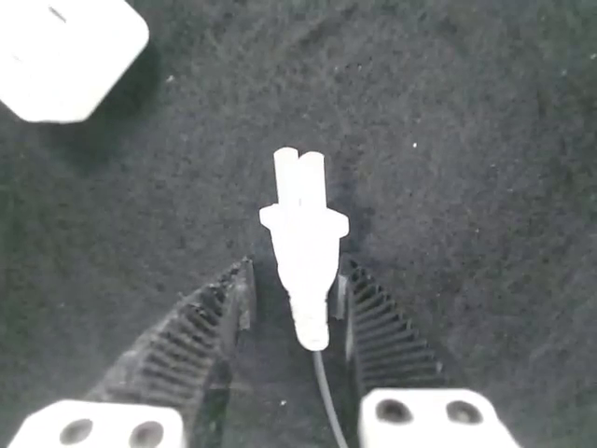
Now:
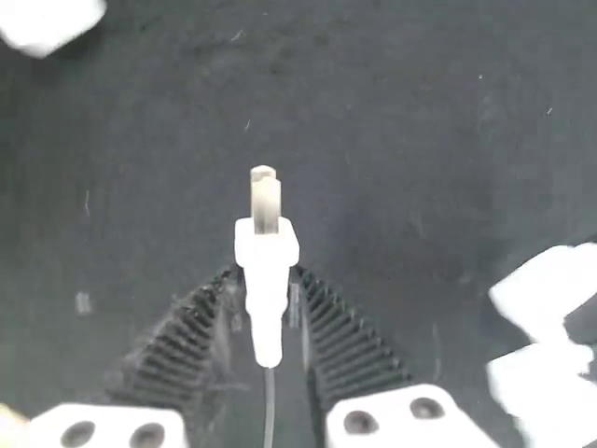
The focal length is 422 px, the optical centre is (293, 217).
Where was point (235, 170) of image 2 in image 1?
[414, 238]
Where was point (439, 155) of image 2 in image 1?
out of view
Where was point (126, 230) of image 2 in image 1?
[275, 365]
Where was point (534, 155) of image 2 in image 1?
out of view
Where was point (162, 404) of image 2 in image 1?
on the gripper
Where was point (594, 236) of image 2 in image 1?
out of view
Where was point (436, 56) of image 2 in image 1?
out of view
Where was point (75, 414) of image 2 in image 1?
on the gripper
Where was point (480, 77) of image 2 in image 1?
out of view
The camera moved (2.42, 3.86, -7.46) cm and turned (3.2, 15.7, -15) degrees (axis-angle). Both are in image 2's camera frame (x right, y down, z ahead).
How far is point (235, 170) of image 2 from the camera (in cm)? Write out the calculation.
In image 1: (414, 238)
Lens distortion: small
Without the rotation = (414, 238) rotated by (-3.2, -15.7, 15) degrees = (285, 275)
Shift in y = 275 − 170 = 105 px
Pixels from centre = 275 − 217 = 58 px
Depth = (focal length × move down − pixels from centre × move ahead) ÷ shift = (422 × 3.86 − 58 × (-7.46)) ÷ 105 = (1628.92 − (-432.68)) ÷ 105 = 2061.6 ÷ 105 = 19.6 cm
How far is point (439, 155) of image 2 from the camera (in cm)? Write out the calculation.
In image 1: out of view, so can't triangulate
Estimated depth ≈ 21.7 cm
